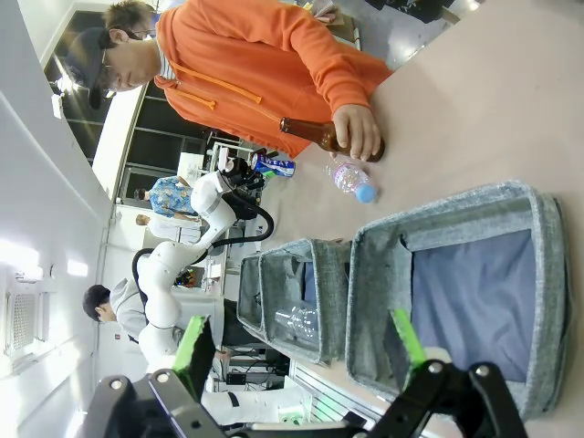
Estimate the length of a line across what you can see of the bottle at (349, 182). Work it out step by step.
Physical size ~ 5.3 cm
Endpoints: (342, 190), (362, 170)
Size in pixels = sqrt((362 - 342)**2 + (190 - 170)**2) = 28 px
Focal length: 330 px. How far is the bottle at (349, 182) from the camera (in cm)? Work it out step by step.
Distance = focal length * physical size / size in pixels = 330 * 5.3 / 28 = 62.5 cm
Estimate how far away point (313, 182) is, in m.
0.87
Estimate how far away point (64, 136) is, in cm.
281.4
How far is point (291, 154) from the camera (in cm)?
106.5
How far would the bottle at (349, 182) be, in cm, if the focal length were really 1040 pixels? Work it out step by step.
Distance = focal length * physical size / size in pixels = 1040 * 5.3 / 28 = 196.9 cm
